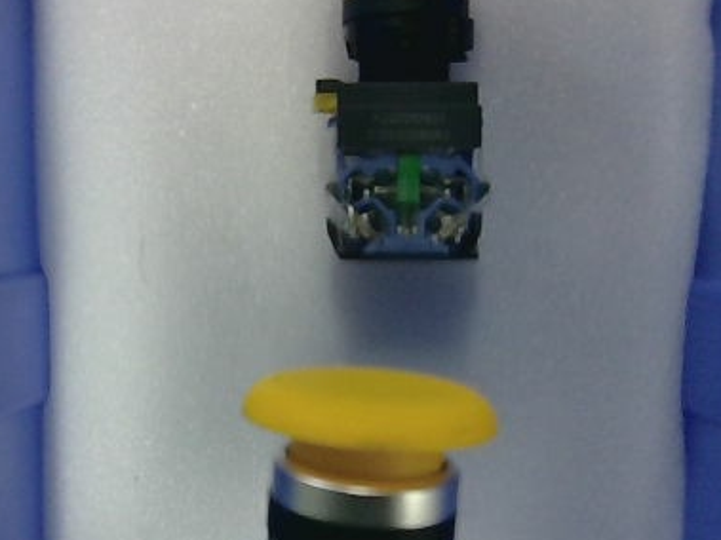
Operator: How far is the yellow button at <370, 409> from where the picture was taken? Answer in a sentence.
Robot: Its depth is about 13.3 centimetres.
Operator: Next, the distance between the yellow button at <370, 409> and the red button at <404, 78>. Tell me briefly.
Robot: Around 9.6 centimetres.
Operator: Along the viewing direction, how far away is the red button at <404, 78>? Answer in a sentence.
Robot: That's 20.4 centimetres.
Operator: How far back from the lens is the spot at pixel <10, 286>? Tell me briefly.
Robot: Approximately 20.3 centimetres.
Operator: 9 centimetres — is the spot at pixel <12, 84> closer than that to the camera?
Robot: No.
Operator: Estimate, in the real 3D scene, the distance from the spot at pixel <630, 381> to the spot at pixel <19, 407>. Answer in a sentence.
Robot: The distance is about 15.5 centimetres.
